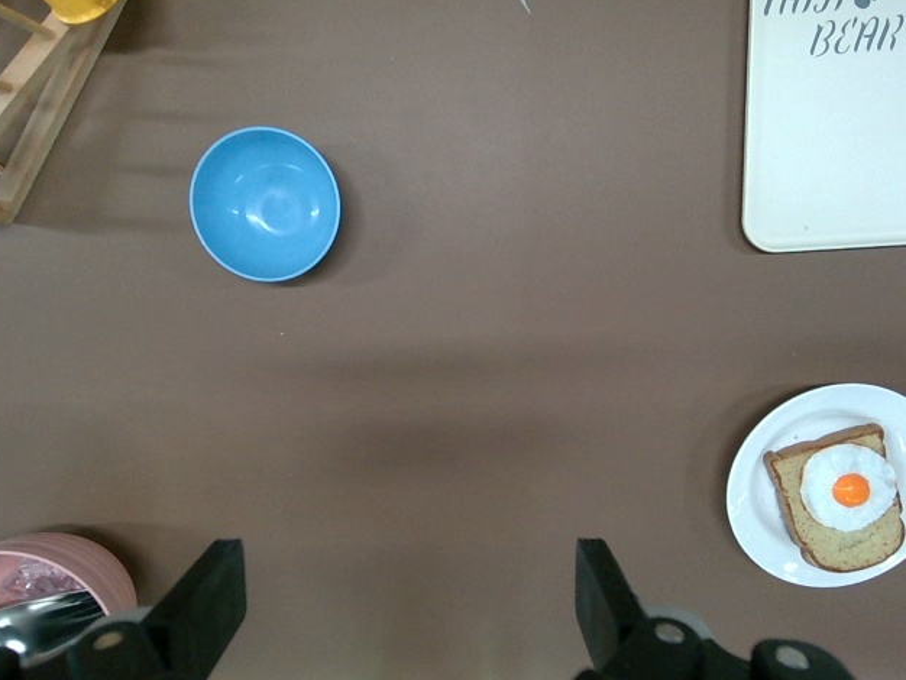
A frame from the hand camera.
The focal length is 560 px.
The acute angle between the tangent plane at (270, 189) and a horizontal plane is 7°.
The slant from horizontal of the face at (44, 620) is 22°.
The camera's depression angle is 79°.
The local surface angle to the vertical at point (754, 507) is 65°.
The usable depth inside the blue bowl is 34 mm.
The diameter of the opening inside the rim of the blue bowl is 126 mm.
